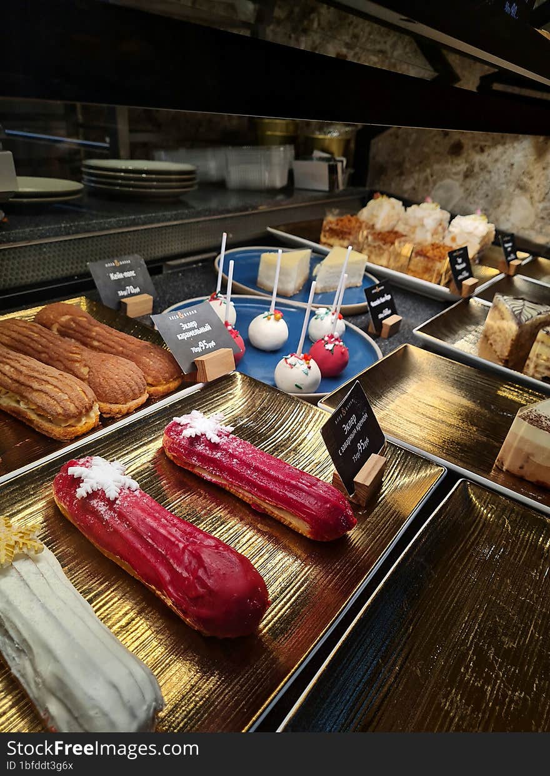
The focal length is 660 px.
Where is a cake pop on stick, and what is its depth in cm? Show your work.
Location: (299, 363)
Edge pixels: (294, 392), (314, 280)
Size in the image = sqrt((314 - 294)^2 + (392 - 280)^2) = 114 px
Real size ≈ 10.8 cm
Distance = focal length * real size / size in the image = 660 * 10.8 / 114 = 62.5 cm
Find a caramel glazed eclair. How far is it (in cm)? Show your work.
Location: (115, 345)
Edge pixels: (42, 308), (182, 381)
Size in the image = sqrt((182 - 42)^2 + (381 - 308)^2) = 158 px
Real size ≈ 14.8 cm
Distance = focal length * real size / size in the image = 660 * 14.8 / 158 = 61.8 cm
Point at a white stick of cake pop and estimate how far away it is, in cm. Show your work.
Location: (306, 319)
Edge pixels: (298, 357), (315, 280)
Size in the image = sqrt((315 - 298)^2 + (357 - 280)^2) = 79 px
Real size ≈ 7.7 cm
Distance = focal length * real size / size in the image = 660 * 7.7 / 79 = 64.3 cm
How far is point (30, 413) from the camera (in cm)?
53.4
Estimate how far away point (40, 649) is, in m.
0.367
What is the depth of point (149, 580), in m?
0.420
